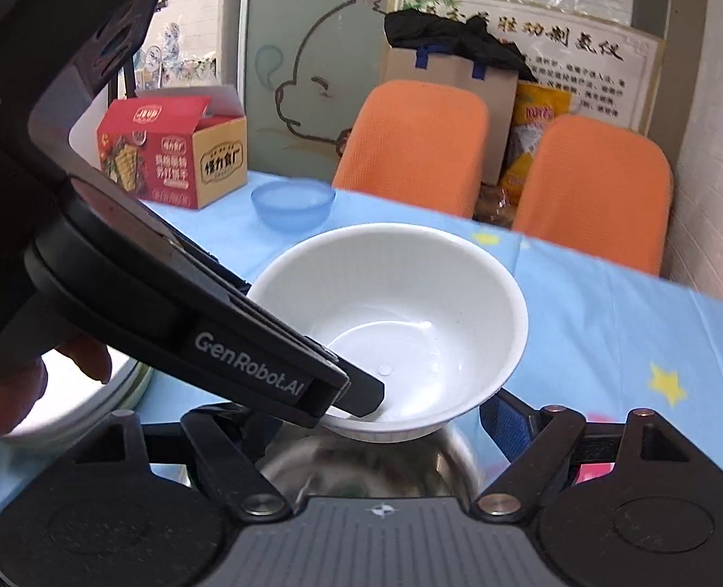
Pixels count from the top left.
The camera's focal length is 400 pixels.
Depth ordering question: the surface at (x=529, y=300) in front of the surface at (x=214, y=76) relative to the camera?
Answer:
yes
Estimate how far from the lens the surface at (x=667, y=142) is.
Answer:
98.8 centimetres.
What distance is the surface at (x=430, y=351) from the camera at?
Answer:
That's 16.6 centimetres.
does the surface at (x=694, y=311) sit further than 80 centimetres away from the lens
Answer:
no
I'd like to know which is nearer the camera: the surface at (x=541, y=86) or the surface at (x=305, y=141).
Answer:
The surface at (x=541, y=86) is closer.
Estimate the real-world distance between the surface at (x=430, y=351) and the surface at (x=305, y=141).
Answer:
Approximately 165.4 centimetres.
